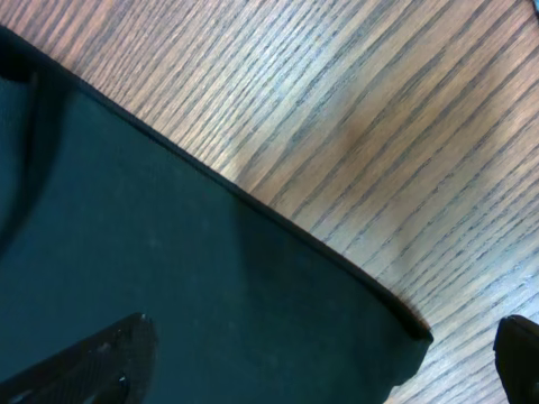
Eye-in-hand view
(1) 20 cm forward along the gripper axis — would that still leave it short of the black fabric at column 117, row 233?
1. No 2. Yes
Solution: 1
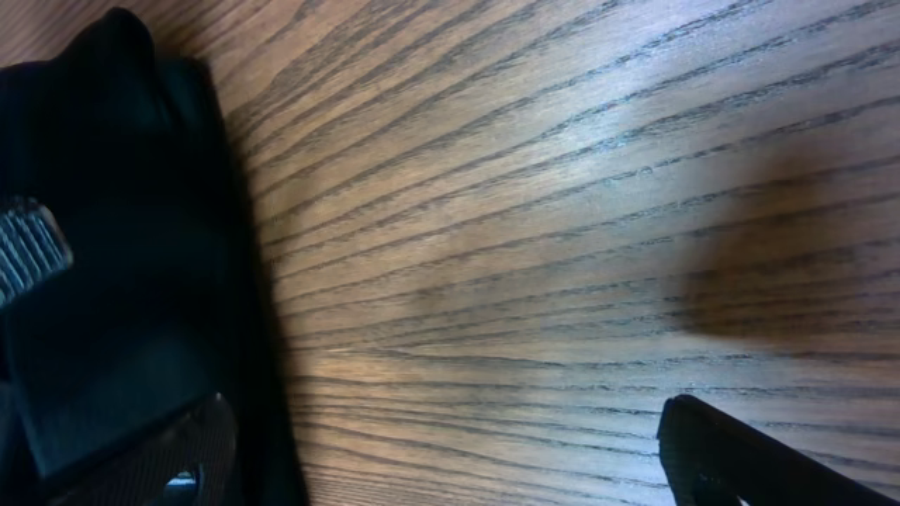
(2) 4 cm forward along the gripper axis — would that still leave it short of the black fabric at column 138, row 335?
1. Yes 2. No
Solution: 1
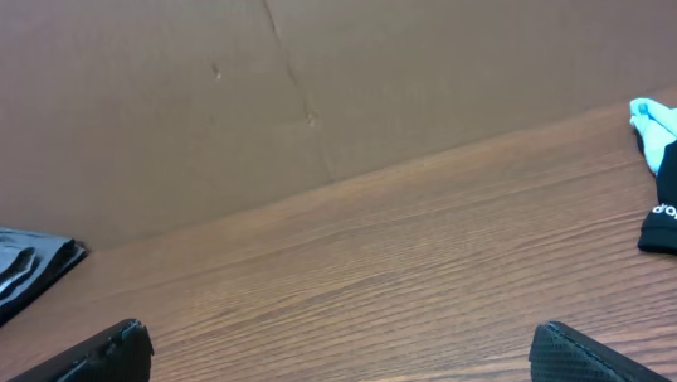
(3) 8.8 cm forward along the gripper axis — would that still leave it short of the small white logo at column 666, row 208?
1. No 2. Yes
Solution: 2
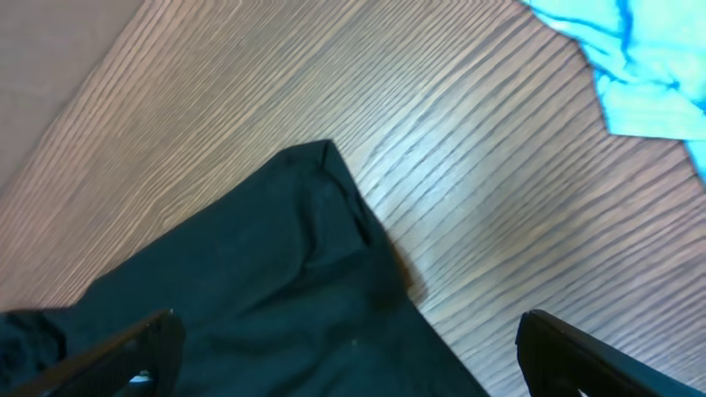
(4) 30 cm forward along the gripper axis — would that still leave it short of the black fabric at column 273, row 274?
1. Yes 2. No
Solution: 2
